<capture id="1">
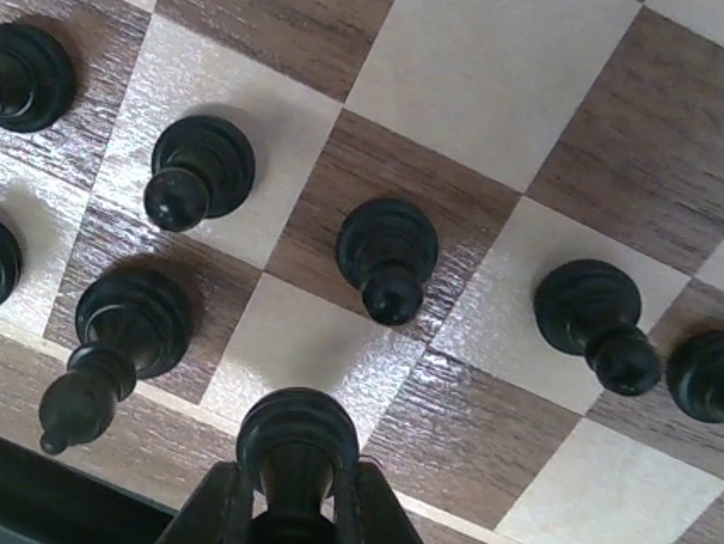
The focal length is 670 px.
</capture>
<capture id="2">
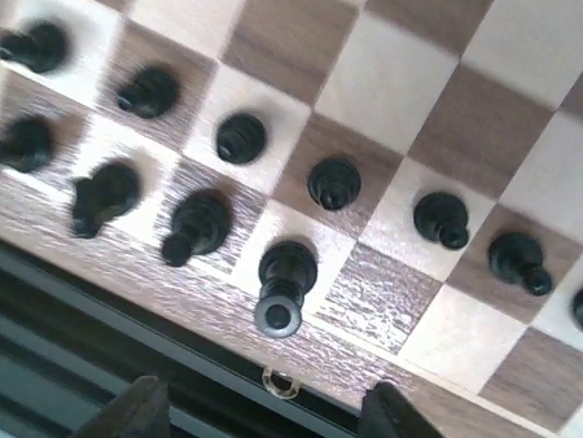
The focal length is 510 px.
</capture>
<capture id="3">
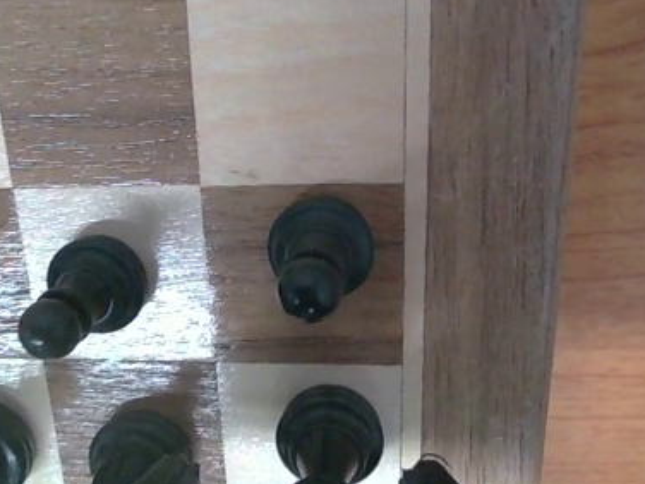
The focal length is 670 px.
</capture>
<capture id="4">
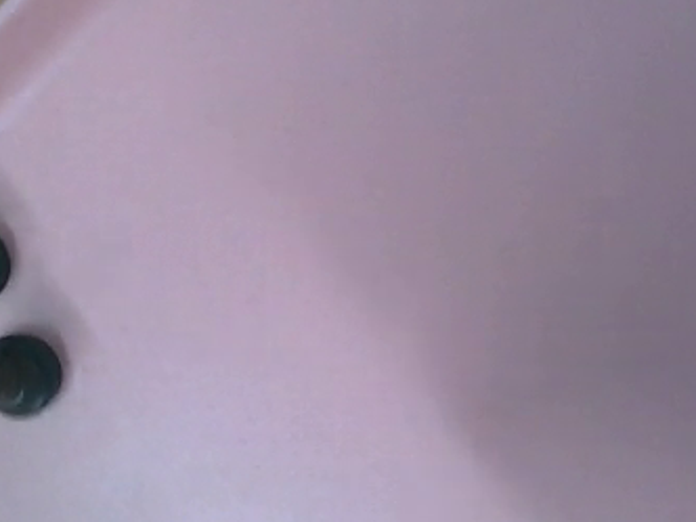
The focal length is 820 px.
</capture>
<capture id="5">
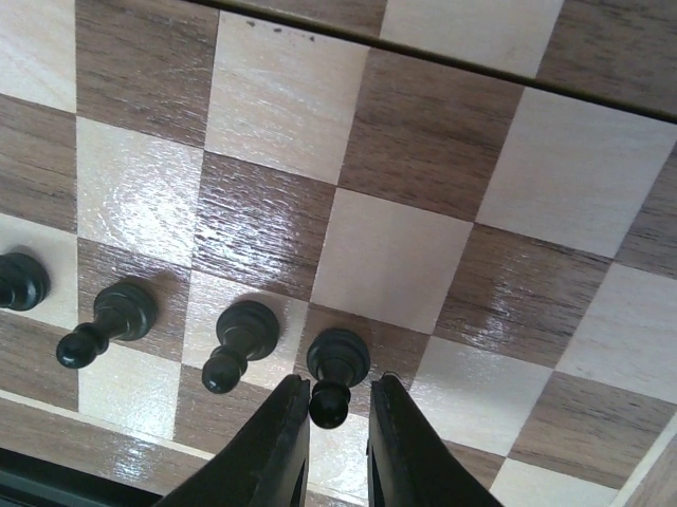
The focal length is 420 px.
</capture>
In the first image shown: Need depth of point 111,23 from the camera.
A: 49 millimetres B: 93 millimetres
B
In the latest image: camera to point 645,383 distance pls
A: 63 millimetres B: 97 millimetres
B
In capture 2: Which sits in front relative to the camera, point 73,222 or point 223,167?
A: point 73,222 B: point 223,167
A
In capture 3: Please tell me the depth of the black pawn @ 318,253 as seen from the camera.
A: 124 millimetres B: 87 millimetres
B
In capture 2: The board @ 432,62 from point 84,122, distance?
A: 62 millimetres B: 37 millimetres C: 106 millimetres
C
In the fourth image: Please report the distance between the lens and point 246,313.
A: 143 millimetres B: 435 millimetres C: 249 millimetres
A
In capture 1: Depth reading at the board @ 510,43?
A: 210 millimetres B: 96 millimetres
B
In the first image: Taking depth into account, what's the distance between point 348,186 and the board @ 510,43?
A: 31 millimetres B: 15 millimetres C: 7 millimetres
A
